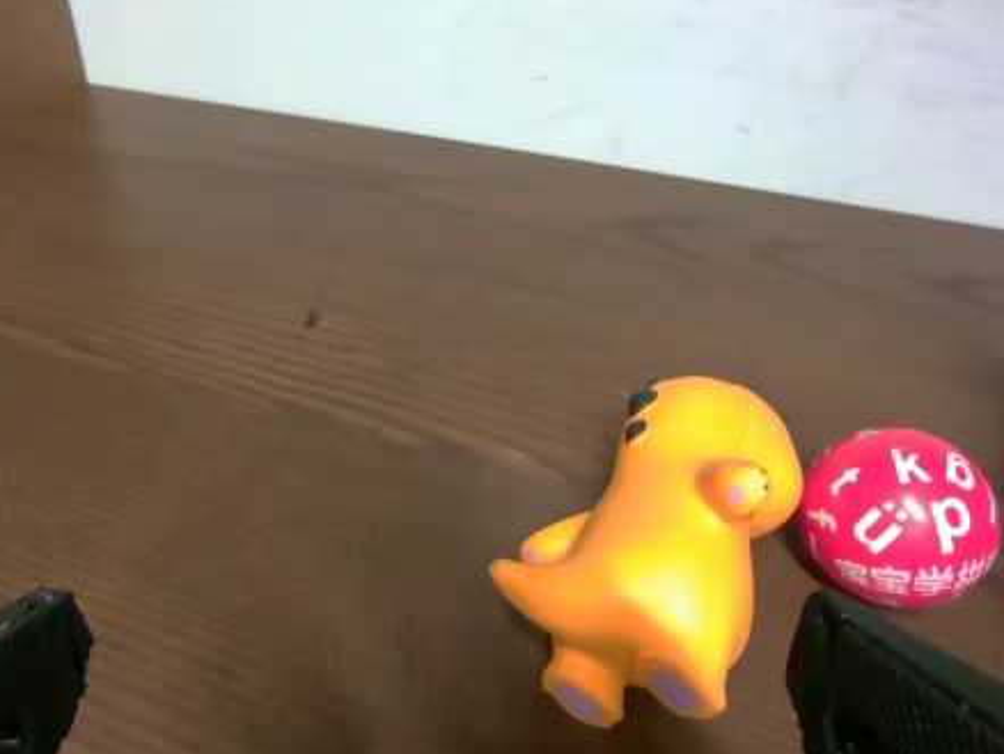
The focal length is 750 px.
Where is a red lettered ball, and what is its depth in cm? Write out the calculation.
Pixel: (901, 516)
Edge pixels: (899, 429), (899, 606)
Size in pixels = 606 - 429 = 177 px
Real size ≈ 6.1 cm
Depth = focal length * real size / size in pixels = 750 * 6.1 / 177 = 25.8 cm
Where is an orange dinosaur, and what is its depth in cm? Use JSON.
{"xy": [675, 560], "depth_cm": 21.4}
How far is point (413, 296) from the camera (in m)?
0.432
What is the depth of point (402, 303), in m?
0.427
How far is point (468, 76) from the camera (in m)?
0.586
